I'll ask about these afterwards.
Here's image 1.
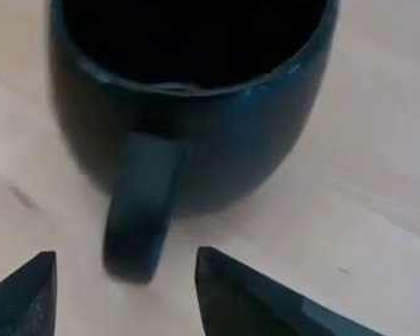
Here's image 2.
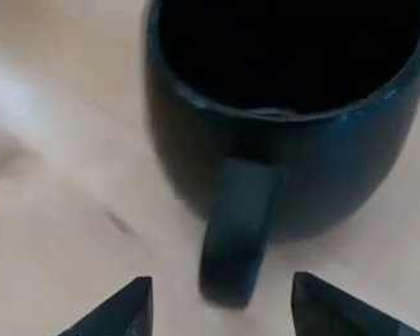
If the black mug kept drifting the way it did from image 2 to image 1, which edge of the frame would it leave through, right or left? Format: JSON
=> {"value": "left"}
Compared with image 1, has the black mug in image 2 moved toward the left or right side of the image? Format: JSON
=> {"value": "right"}
